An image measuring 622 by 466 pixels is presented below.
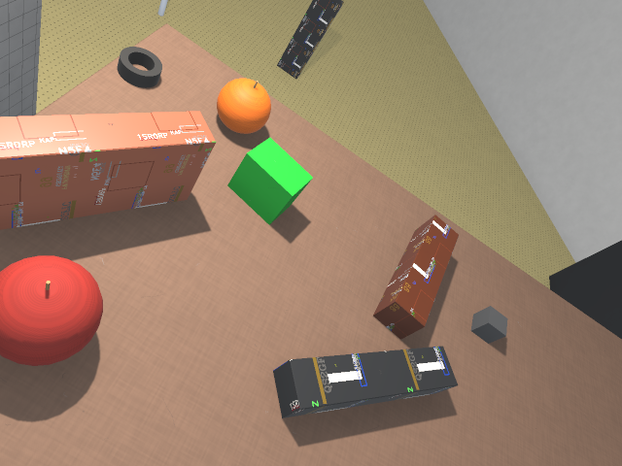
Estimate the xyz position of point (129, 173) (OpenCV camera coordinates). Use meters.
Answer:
(-0.163, -0.054, 0.392)

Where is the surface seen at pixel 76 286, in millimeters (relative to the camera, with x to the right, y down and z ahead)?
(-168, 39, 309)

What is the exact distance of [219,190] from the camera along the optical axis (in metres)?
0.52

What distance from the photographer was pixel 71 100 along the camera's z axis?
18.82 inches

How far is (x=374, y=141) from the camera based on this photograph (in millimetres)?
2456

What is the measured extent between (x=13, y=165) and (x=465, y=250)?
0.60 metres

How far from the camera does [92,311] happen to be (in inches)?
12.46

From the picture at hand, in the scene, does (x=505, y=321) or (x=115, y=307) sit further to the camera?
(x=505, y=321)

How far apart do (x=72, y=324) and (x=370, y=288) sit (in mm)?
350

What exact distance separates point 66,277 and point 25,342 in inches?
1.94

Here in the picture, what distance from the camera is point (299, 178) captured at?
1.662ft

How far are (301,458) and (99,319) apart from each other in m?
0.22

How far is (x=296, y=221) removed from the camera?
1.815 feet

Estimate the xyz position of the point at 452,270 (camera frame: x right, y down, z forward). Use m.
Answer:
(0.204, 0.054, 0.658)

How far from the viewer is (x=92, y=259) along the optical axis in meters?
0.40

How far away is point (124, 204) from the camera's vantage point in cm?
43.2

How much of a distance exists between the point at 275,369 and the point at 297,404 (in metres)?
0.05

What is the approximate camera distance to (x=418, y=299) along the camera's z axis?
0.52 metres

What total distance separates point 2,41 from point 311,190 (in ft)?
1.72
